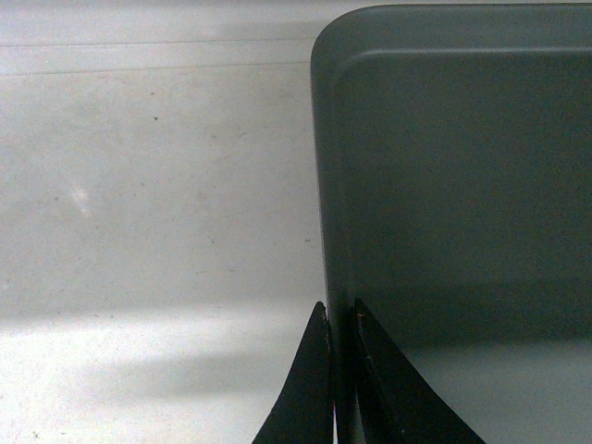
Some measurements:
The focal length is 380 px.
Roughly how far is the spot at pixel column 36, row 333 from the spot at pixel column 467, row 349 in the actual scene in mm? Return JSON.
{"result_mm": 189}
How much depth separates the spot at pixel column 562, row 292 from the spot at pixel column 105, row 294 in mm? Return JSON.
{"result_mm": 80}
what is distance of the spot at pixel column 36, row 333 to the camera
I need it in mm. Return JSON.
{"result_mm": 177}
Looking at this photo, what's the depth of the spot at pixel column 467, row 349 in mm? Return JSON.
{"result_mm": 100}
